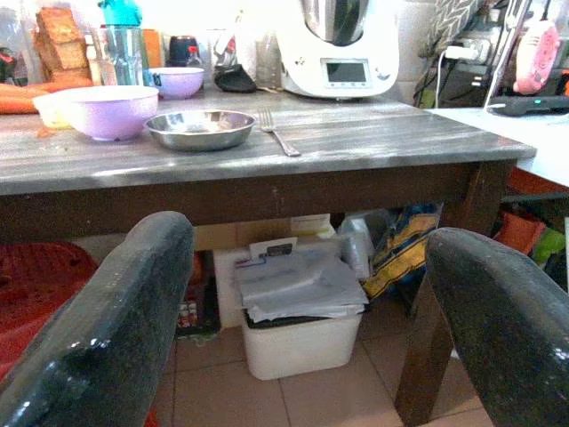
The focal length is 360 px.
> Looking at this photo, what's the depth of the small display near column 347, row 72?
~78.7 cm
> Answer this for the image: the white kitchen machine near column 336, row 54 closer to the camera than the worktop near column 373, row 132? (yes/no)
no
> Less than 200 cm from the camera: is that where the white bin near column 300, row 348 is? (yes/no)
yes
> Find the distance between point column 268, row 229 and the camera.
~96.5 cm
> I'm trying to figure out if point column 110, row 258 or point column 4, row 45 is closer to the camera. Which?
point column 110, row 258
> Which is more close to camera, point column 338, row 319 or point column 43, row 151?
point column 43, row 151
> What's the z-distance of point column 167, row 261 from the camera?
~7.9 cm
